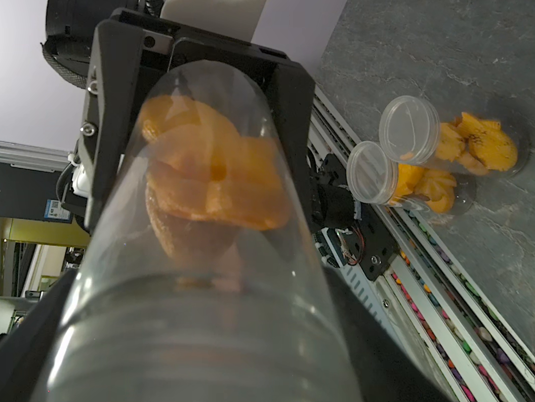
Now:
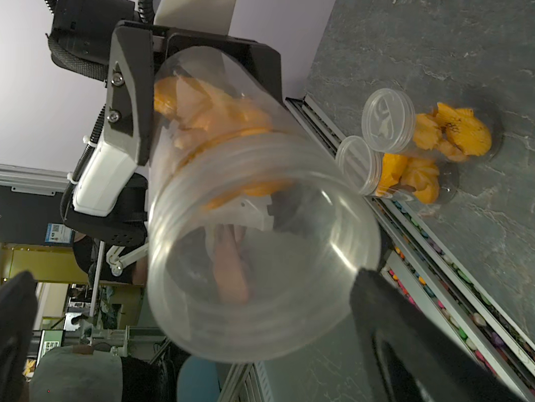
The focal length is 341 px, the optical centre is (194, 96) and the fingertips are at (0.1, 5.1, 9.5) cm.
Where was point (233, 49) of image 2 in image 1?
[254, 67]
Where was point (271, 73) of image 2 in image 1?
[297, 111]
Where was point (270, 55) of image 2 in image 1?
[302, 83]
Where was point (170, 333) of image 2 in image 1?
out of view
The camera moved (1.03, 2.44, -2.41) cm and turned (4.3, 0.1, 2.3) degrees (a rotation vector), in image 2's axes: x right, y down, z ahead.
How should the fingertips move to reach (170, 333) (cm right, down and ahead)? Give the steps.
Match in image 1: out of view, so can't triangulate
Depth by eye ≈ 9.6 cm
Right of the camera ≈ -0.7 cm
Down from the camera ≈ 6.2 cm
From the fingertips = (right, down, depth) - fingertips = (-0.7, 6.2, 9.6) - (0.1, 5.1, 9.5) = (-0.8, 1.1, 0.1) cm
Would the fingertips close on that exact spot? maybe
